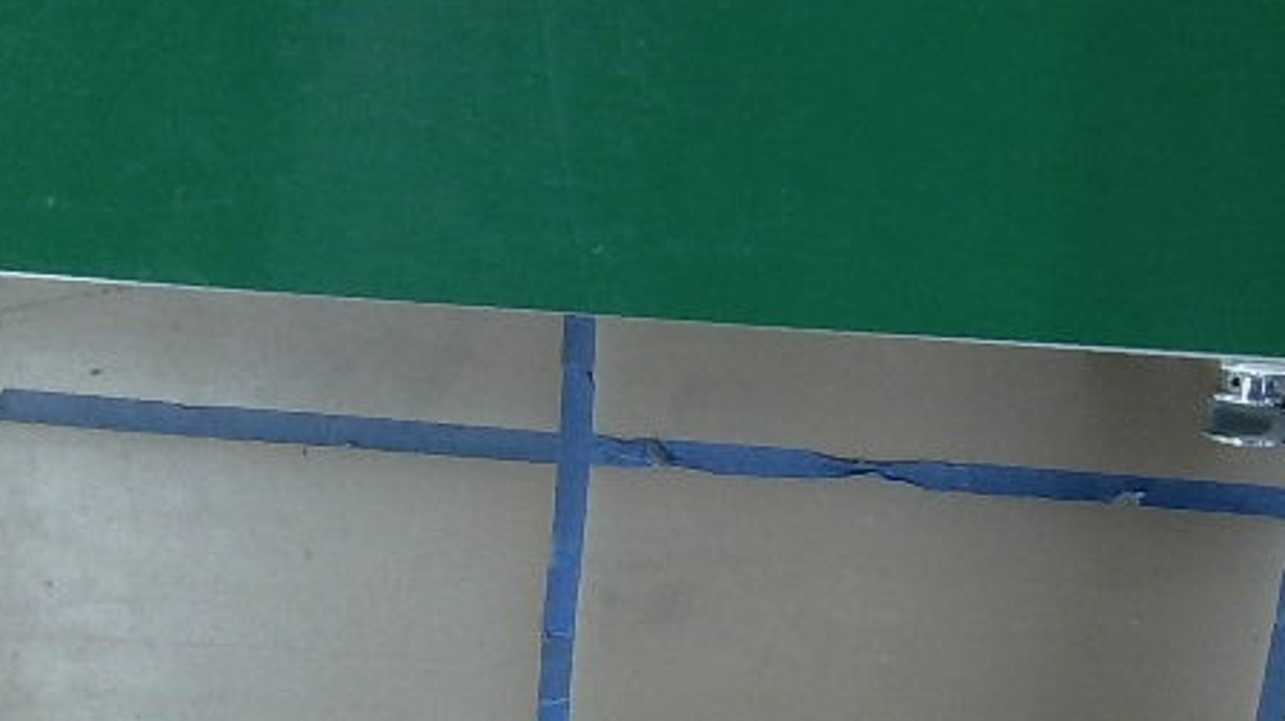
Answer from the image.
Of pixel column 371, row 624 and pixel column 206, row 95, pixel column 206, row 95 is higher.
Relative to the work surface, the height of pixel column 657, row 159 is 7 cm.
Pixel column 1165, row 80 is 7 cm above the work surface.
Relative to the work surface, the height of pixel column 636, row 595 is 0 cm.
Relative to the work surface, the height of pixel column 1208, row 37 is 7 cm.
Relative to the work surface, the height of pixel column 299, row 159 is 7 cm.
